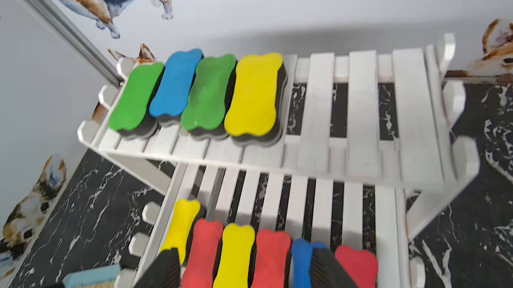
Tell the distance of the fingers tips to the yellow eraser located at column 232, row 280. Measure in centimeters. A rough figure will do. 20
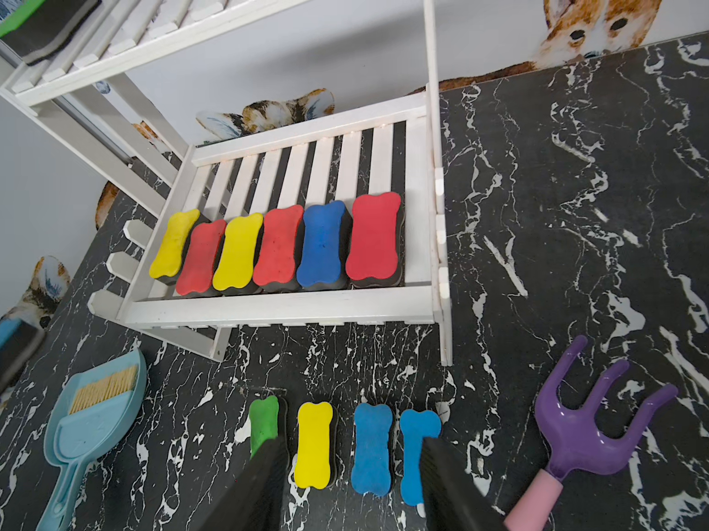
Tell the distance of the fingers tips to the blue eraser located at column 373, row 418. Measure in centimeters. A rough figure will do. 22
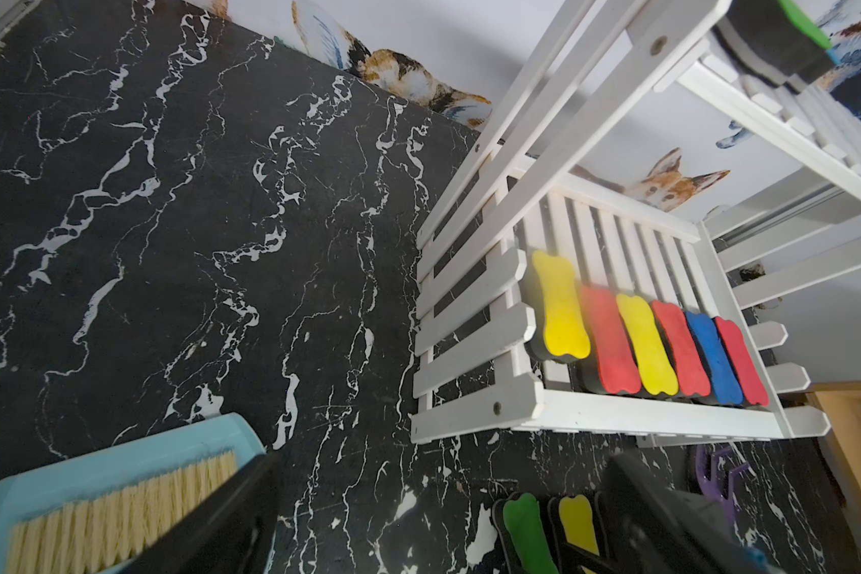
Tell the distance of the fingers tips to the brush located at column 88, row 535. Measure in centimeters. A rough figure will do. 24
